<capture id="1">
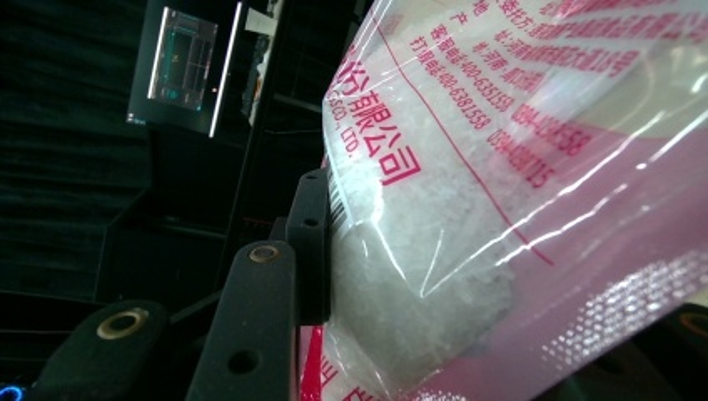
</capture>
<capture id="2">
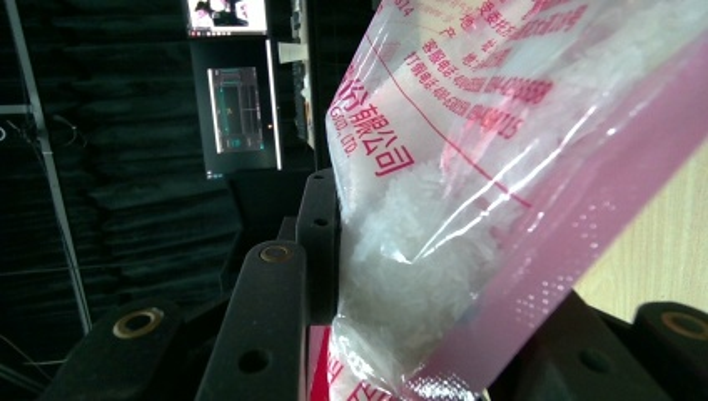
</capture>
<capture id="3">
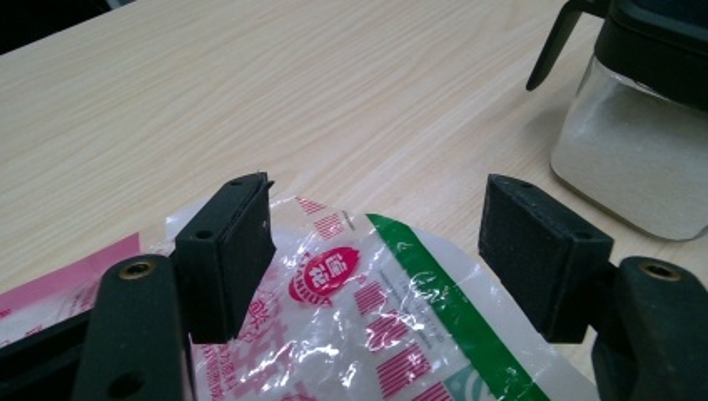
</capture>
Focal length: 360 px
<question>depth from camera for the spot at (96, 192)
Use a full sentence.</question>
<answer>The spot at (96, 192) lies at roughly 0.23 m from the camera.</answer>
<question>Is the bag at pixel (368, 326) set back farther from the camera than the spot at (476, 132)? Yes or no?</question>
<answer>No.</answer>
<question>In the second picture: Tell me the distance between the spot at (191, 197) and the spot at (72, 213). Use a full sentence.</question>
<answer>The distance separating the spot at (191, 197) and the spot at (72, 213) is roughly 0.69 m.</answer>
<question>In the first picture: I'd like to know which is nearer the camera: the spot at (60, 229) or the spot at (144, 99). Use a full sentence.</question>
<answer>Depth-wise, of the spot at (60, 229) and the spot at (144, 99), the nearer is the spot at (144, 99).</answer>
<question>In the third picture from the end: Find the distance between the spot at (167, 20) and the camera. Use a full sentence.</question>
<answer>From the lens, the spot at (167, 20) is about 1.51 m away.</answer>
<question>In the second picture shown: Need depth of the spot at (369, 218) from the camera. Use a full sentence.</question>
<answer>From where the picture was taken, the spot at (369, 218) is about 0.09 m away.</answer>
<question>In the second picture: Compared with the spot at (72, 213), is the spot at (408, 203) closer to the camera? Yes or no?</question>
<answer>Yes.</answer>
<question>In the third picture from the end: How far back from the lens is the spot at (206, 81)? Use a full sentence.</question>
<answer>Measured from the camera, the spot at (206, 81) is 1.59 m away.</answer>
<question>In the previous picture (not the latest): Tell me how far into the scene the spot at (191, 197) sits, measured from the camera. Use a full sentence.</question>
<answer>The spot at (191, 197) has a depth from the camera of 2.12 m.</answer>
